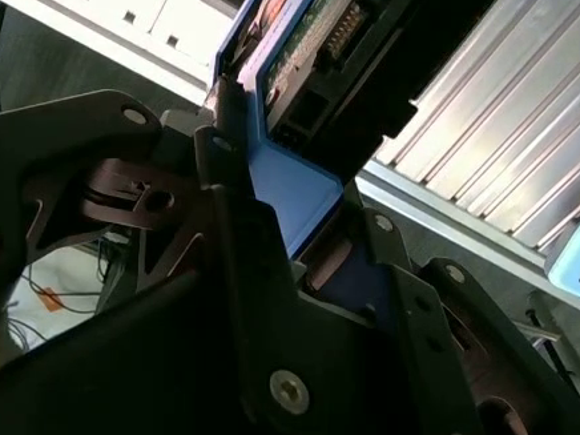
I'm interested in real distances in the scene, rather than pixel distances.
Prompt: Next, the distance between the spot at pixel (x=232, y=196) and the spot at pixel (x=261, y=136). Use a full sentence.
Response: The spot at pixel (x=232, y=196) and the spot at pixel (x=261, y=136) are 0.034 m apart.

Prompt: Figure out whether the spot at pixel (x=224, y=236) or the spot at pixel (x=261, y=136) is nearer the camera. Use a full sentence.
Response: The spot at pixel (x=261, y=136) and the spot at pixel (x=224, y=236) differ in depth, and the closer of them is the spot at pixel (x=224, y=236).

Prompt: Where along the depth axis is the spot at pixel (x=205, y=152), counting from the camera? Use a full sentence.
Response: The range from the camera to the spot at pixel (x=205, y=152) is 0.107 m.

Prompt: does the spot at pixel (x=411, y=323) exceed 0.04 m in distance from the camera
Response: Yes.

Prompt: Give the range difference of the spot at pixel (x=302, y=116) relative to the spot at pixel (x=395, y=329). Use a full sentence.
Response: The spot at pixel (x=302, y=116) sits deeper in the scene than the spot at pixel (x=395, y=329), by 0.032 m.

Prompt: How far away does the spot at pixel (x=232, y=196) sit from the point where this was shot? Use a full sentence.
Response: The spot at pixel (x=232, y=196) has a depth from the camera of 0.096 m.

